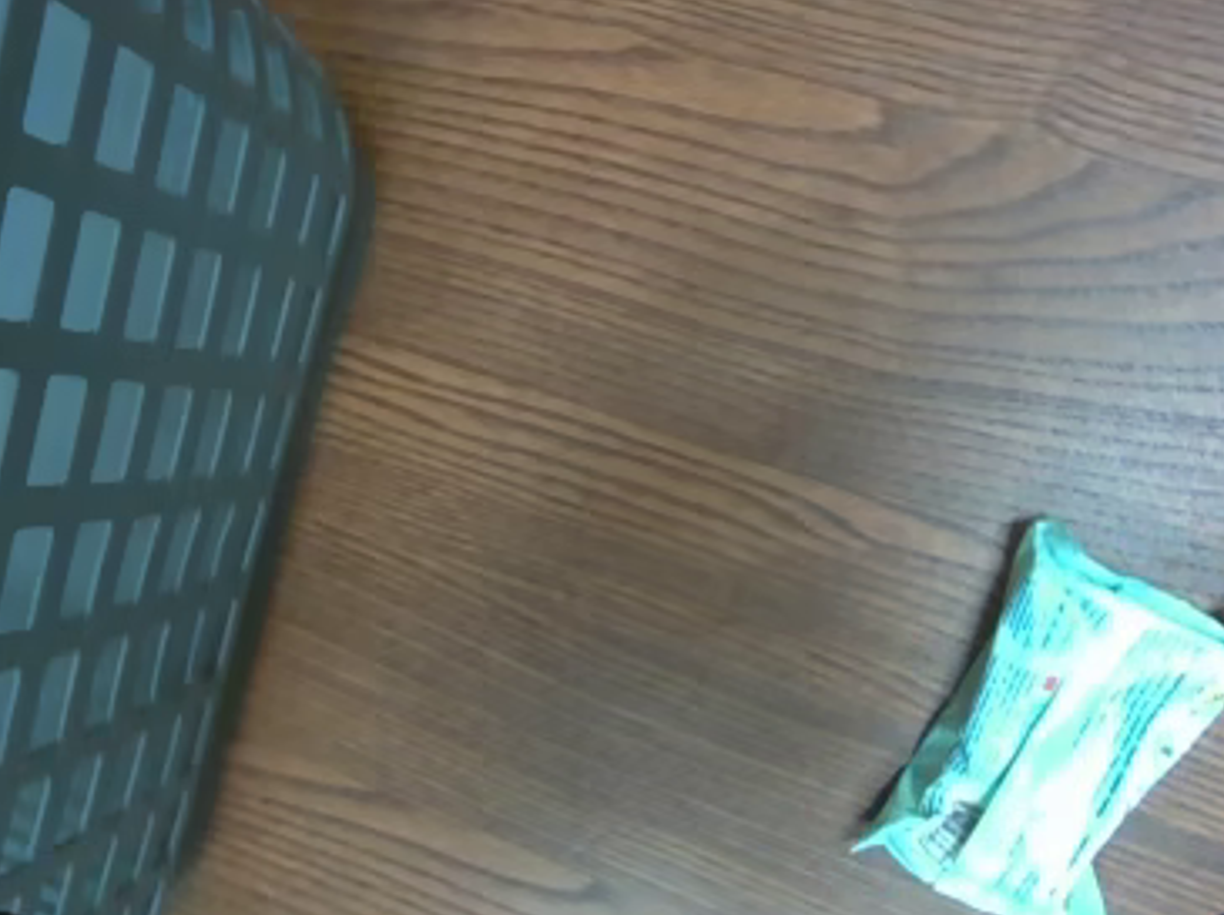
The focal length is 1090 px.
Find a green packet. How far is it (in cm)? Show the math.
Pixel: (1094, 692)
Edge pixels: (979, 908), (1150, 589)
Apparent size = sqrt((1150 - 979)^2 + (908 - 589)^2) = 362 px
True size: about 11.7 cm
Distance = focal length * true size / apparent size = 1090 * 11.7 / 362 = 35.2 cm
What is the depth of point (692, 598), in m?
0.384
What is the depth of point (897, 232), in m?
0.355
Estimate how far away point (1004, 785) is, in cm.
34.9
